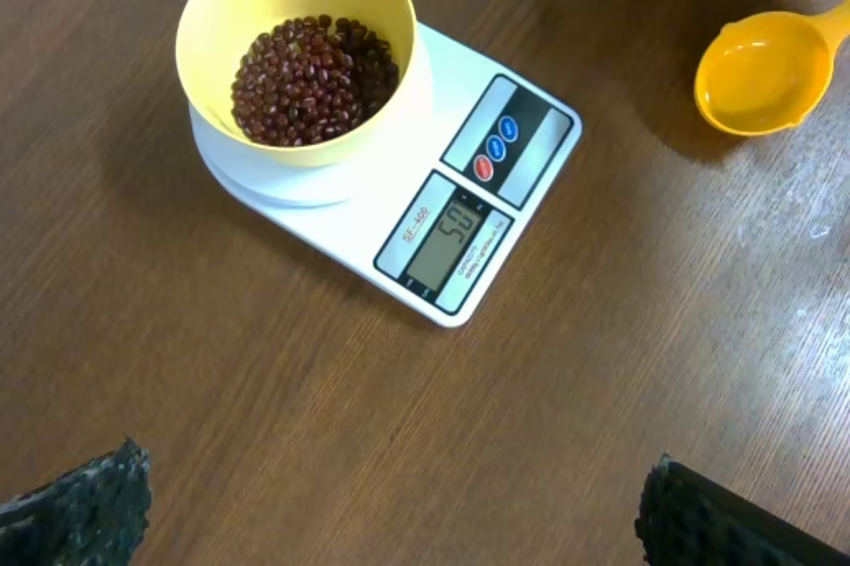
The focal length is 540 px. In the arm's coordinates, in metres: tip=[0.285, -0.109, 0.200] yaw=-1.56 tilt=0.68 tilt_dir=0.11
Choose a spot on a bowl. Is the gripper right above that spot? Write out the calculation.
Bowl: pixel (222, 23)
Going straight down, the gripper lands at: (431, 438)
Gap right in the image ≈ -0.108 m
Gap up in the image ≈ 0.216 m
Image right, in the arm's axes = (cos(yaw), sin(yaw)) = (cos(-1.56), sin(-1.56)) = (0.011, -1.000)
Image up, in the arm's axes = (-sin(yaw), cos(yaw)) = (1.000, 0.011)
Move = gap right × image right + gap up × image up = -0.108 × (0.011, -1.000) + 0.216 × (1.000, 0.011) = (0.215, 0.110) m
New position = tip + move = (0.285, -0.109) + (0.215, 0.110) = (0.500, 0.001) m
Length of the move = √(0.215² + 0.110²) = 0.242 m
Lined up (within 0.02 m)? 0.242 ≥ 0.02, so no
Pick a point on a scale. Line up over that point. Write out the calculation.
Scale: pixel (415, 213)
Going straight down, the gripper lands at: (431, 438)
Gap right in the image ≈ -0.008 m
Gap up in the image ≈ 0.125 m
Image right, in the arm's axes = (cos(yaw), sin(yaw)) = (cos(-1.56), sin(-1.56)) = (0.011, -1.000)
Image up, in the arm's axes = (-sin(yaw), cos(yaw)) = (1.000, 0.011)
Move = gap right × image right + gap up × image up = -0.008 × (0.011, -1.000) + 0.125 × (1.000, 0.011) = (0.125, 0.009) m
New position = tip + move = (0.285, -0.109) + (0.125, 0.009) = (0.410, -0.100) m
Length of the move = √(0.125² + 0.009²) = 0.125 m
Already lined up (within 0.02 m)? 0.125 ≥ 0.02, so no
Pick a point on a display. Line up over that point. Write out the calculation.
Display: pixel (459, 221)
Going straight down, the gripper lands at: (431, 438)
Gap right in the image ≈ 0.017 m
Gap up in the image ≈ 0.122 m
Image right, in the arm's axes = (cos(yaw), sin(yaw)) = (cos(-1.56), sin(-1.56)) = (0.011, -1.000)
Image up, in the arm's axes = (-sin(yaw), cos(yaw)) = (1.000, 0.011)
Move = gap right × image right + gap up × image up = 0.017 × (0.011, -1.000) + 0.122 × (1.000, 0.011) = (0.122, -0.016) m
New position = tip + move = (0.285, -0.109) + (0.122, -0.016) = (0.407, -0.125) m
Length of the move = √(0.122² + (-0.016)²) = 0.123 m
Already lined up (within 0.02 m)? 0.123 ≥ 0.02, so no
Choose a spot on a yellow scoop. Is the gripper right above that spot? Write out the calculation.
Yellow scoop: pixel (766, 66)
Going straight down, the gripper lands at: (431, 438)
Gap right in the image ≈ 0.198 m
Gap up in the image ≈ 0.213 m
Image right, in the arm's axes = (cos(yaw), sin(yaw)) = (cos(-1.56), sin(-1.56)) = (0.011, -1.000)
Image up, in the arm's axes = (-sin(yaw), cos(yaw)) = (1.000, 0.011)
Move = gap right × image right + gap up × image up = 0.198 × (0.011, -1.000) + 0.213 × (1.000, 0.011) = (0.215, -0.196) m
New position = tip + move = (0.285, -0.109) + (0.215, -0.196) = (0.500, -0.305) m
Length of the move = √(0.215² + (-0.196)²) = 0.291 m
Lined up (within 0.02 m)? 0.291 ≥ 0.02, so no
